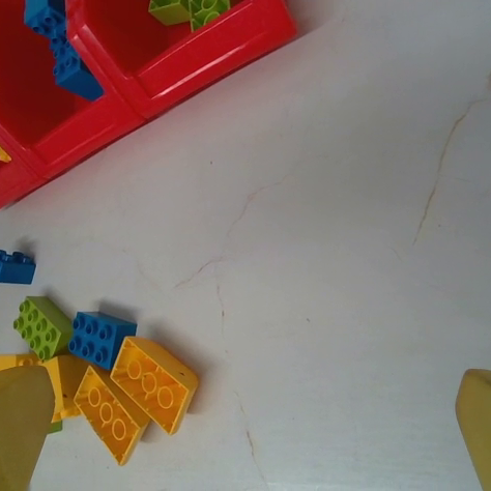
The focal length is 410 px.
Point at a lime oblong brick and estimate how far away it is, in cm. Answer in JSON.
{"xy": [42, 325], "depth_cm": 32.5}
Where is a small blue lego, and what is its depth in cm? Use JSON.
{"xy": [6, 268], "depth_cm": 36.1}
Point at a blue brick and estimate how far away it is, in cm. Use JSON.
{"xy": [98, 336], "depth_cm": 28.5}
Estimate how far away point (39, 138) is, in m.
0.335
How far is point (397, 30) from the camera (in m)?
0.219
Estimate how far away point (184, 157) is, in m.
0.294
